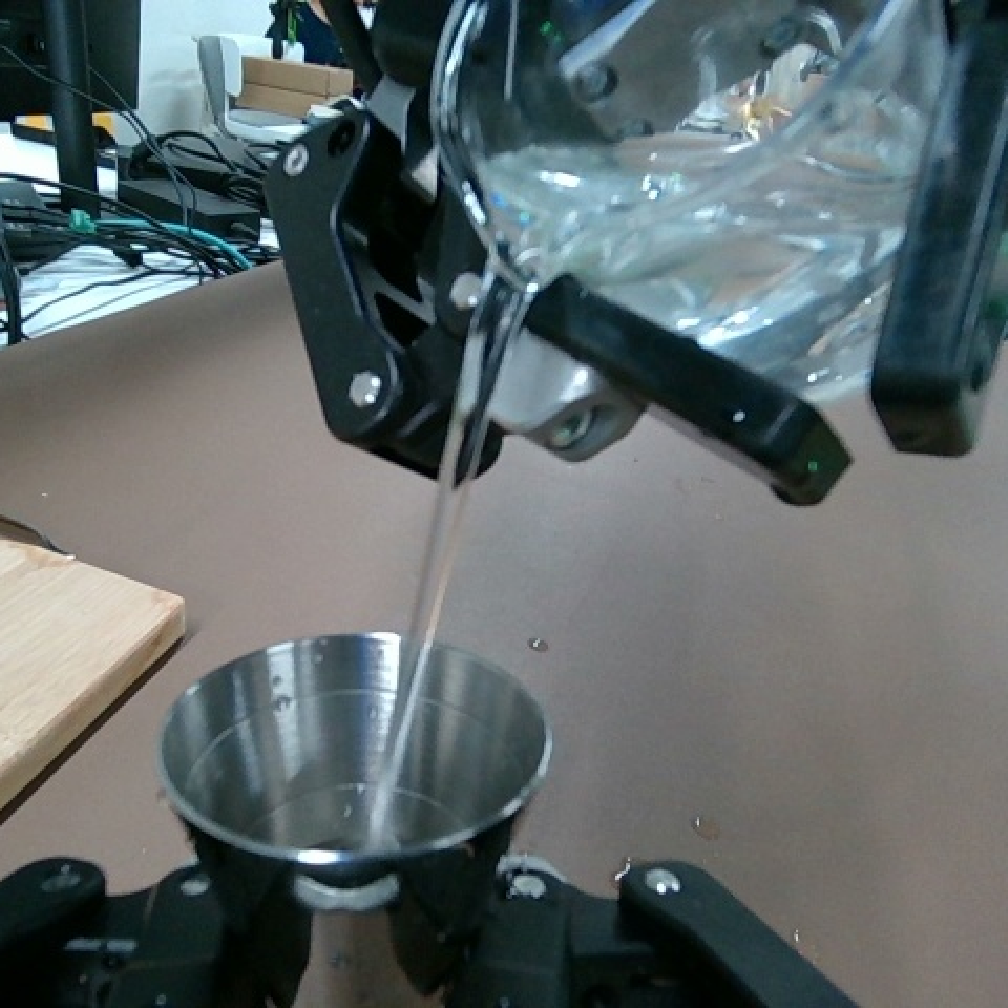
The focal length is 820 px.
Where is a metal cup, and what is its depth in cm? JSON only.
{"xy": [351, 901], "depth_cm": 8.9}
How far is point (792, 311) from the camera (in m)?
0.133
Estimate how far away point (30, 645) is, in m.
0.306
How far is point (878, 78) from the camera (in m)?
0.123
